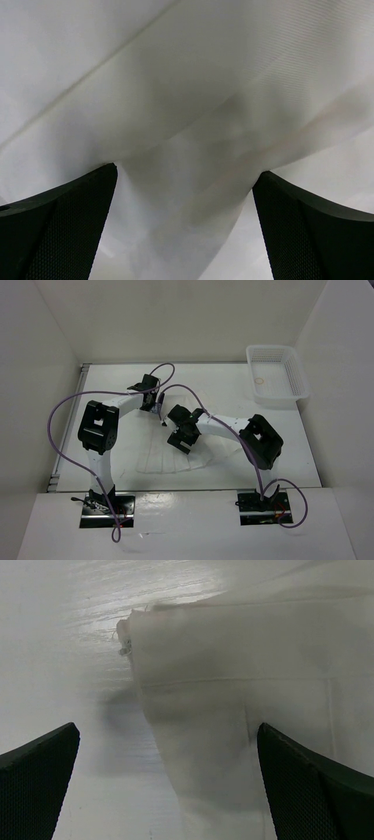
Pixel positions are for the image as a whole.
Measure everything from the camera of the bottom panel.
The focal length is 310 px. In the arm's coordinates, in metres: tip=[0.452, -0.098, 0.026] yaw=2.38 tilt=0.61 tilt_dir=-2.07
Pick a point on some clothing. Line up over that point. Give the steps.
Clothing: at (226, 682)
Where the gripper would land: (171, 718)
Offset right in the picture: about 0.028 m
Offset up in the picture: about 0.021 m
Picture right, in the arm's axes = (cos(yaw), sin(yaw)) = (cos(2.38), sin(2.38)) = (-0.724, 0.690)
Picture up, in the arm's axes = (-sin(yaw), cos(yaw)) = (-0.690, -0.724)
Move = offset right * picture right + offset up * picture up = 0.028 * (-0.724, 0.690) + 0.021 * (-0.690, -0.724) = (-0.035, 0.004) m
New position = tip + move = (0.452, -0.098) + (-0.035, 0.004) = (0.417, -0.094) m
Length of the move = sqrt((-0.035)^2 + 0.004^2) = 0.035 m
Lined up already (within 0.02 m)? 0.035 >= 0.02, so no
